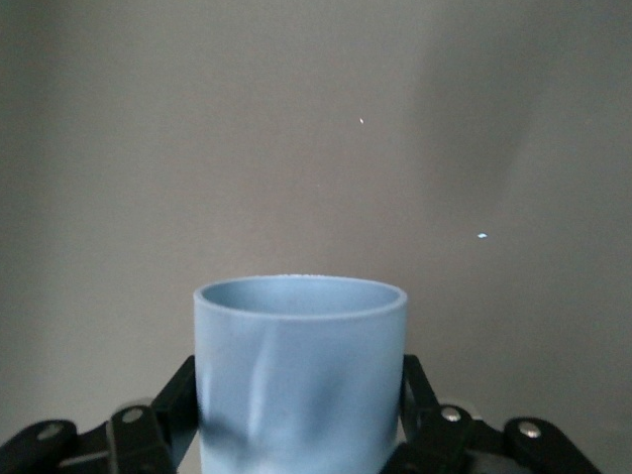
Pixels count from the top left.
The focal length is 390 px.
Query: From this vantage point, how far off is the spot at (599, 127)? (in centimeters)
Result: The spot at (599, 127) is at a depth of 33.8 centimeters.
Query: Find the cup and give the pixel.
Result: (300, 377)
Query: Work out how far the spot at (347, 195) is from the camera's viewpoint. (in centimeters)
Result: The estimated depth of the spot at (347, 195) from the camera is 38.2 centimeters.
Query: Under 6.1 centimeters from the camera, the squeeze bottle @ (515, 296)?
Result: I can't tell, because I don't see any squeeze bottle.
